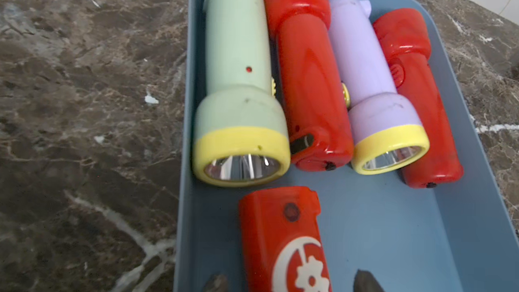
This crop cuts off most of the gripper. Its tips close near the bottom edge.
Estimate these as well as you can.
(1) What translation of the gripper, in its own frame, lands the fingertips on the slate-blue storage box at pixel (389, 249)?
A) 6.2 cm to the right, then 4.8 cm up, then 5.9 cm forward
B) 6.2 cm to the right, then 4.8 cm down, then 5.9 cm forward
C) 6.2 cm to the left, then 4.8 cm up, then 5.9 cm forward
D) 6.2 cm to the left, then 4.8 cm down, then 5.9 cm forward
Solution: B) 6.2 cm to the right, then 4.8 cm down, then 5.9 cm forward
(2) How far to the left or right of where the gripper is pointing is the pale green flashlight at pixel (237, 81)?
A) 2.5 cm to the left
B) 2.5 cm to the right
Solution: A) 2.5 cm to the left
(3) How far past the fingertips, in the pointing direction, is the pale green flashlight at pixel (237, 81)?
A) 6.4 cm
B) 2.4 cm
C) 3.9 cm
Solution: A) 6.4 cm
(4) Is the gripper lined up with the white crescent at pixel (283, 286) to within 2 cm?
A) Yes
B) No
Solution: A) Yes
